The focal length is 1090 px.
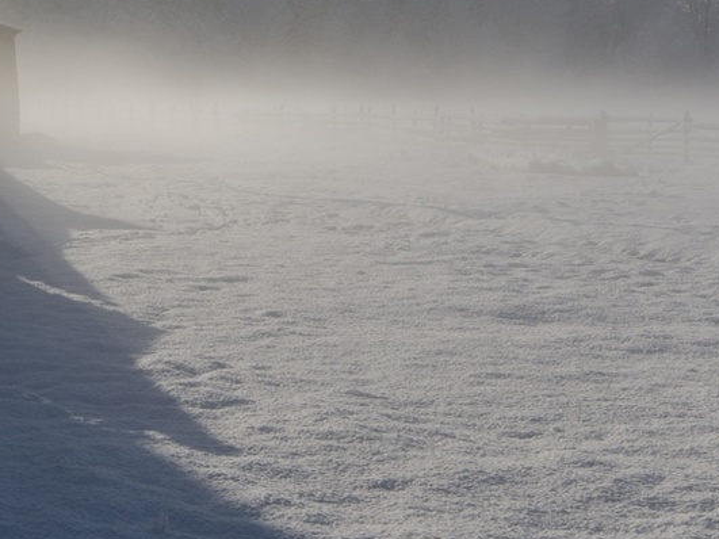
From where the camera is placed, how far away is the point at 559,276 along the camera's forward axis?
368 inches

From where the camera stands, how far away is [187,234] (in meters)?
11.4

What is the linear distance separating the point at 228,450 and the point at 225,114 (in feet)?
140

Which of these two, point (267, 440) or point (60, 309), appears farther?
point (60, 309)

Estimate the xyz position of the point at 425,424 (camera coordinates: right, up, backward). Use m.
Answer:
(0.27, -0.67, -4.94)

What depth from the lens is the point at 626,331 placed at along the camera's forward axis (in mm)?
7252

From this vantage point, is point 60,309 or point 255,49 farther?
point 255,49

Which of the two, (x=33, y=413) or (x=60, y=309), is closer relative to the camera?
(x=33, y=413)

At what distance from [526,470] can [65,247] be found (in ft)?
21.9

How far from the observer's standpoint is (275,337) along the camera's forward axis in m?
6.59

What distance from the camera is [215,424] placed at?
4737 mm

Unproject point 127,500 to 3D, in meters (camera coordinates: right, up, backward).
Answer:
(-0.80, -0.79, -3.70)

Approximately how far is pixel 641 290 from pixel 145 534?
613 centimetres

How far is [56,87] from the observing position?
216ft

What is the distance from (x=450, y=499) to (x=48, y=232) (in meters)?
7.96

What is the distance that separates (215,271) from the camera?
903 centimetres

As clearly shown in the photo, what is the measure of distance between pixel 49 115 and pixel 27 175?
2912 centimetres

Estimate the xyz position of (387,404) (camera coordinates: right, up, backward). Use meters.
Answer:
(0.11, -0.62, -5.24)

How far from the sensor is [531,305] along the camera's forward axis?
7998 millimetres

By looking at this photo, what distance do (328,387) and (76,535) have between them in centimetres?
229

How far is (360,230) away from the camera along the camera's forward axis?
39.8 ft

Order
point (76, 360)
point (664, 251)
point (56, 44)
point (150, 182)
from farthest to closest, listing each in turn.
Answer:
point (56, 44)
point (150, 182)
point (664, 251)
point (76, 360)

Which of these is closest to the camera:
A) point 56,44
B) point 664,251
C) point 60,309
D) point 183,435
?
point 183,435
